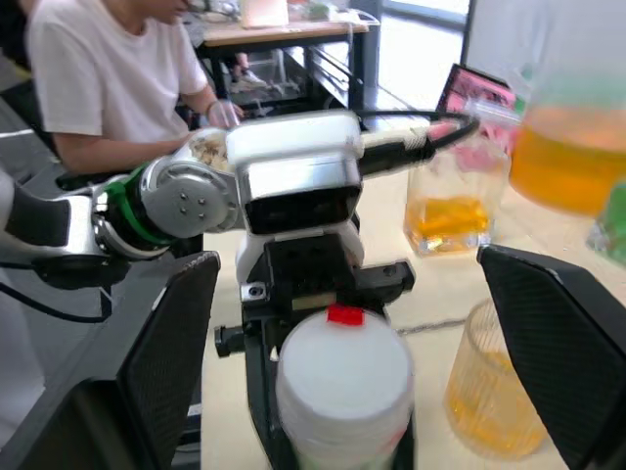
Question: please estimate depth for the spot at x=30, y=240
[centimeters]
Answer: Its depth is about 27.3 cm.

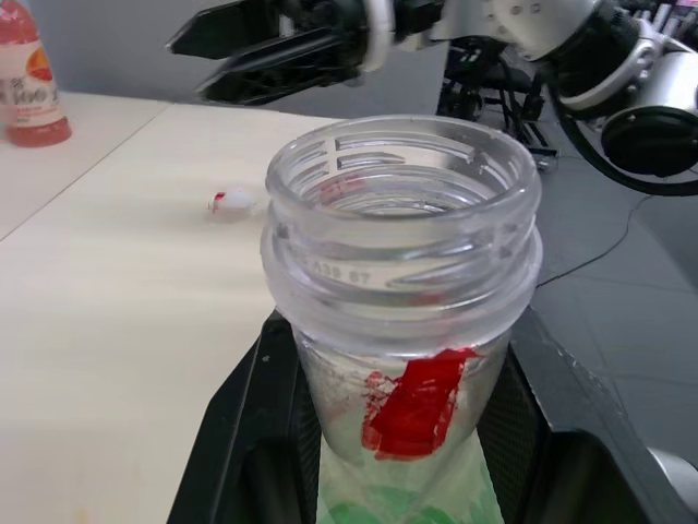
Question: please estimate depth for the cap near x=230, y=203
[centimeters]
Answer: Its depth is about 38.9 cm.

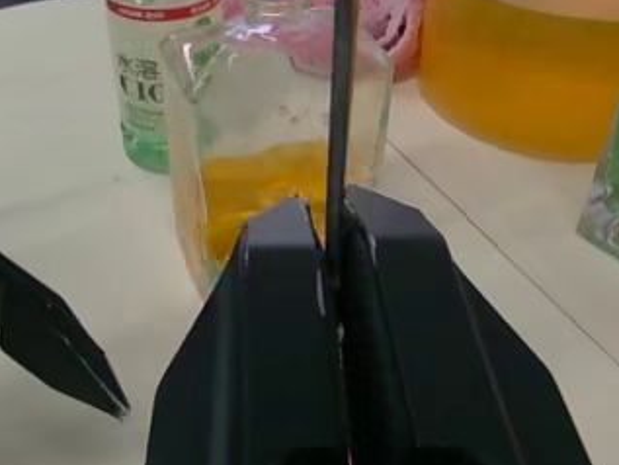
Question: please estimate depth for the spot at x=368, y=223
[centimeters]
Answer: Its depth is about 8.1 cm.

